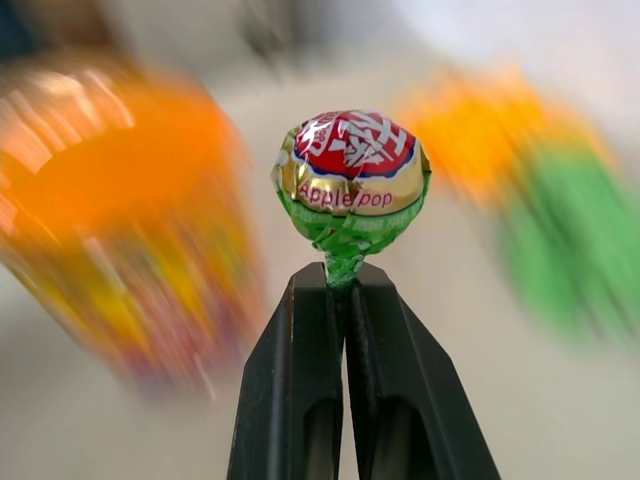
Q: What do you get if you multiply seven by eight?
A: Fifty-six
Q: What depth does the camera see the green-wrapped lollipop at <351, 176> at? Give it in mm. A rough figure will do.
A: 70
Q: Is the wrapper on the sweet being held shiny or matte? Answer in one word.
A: Shiny
Q: What distance separates pixel <301, 340> from the camera? Give it in mm. A rough figure will do.
A: 66
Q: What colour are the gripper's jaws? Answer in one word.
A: Black
Q: Tell me how far into the scene pixel <366, 252> sits, measured from the camera. Give it in mm. A rough figure will do.
A: 76
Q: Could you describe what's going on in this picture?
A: A dark gripper is holding a wrapped lollipop upright in front of the camera. Behind it, a tub with an orange top is on the left and some orange and green items are on the right, all blurred. They seem to rest on a pale surface.
Q: How far would I have to move to get from the green-wrapped lollipop at <351, 176> to pixel <243, 398> in a straight line? Give it in mm. A rough figure will do.
A: 41
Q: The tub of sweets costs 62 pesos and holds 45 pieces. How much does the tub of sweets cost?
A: 62 pesos
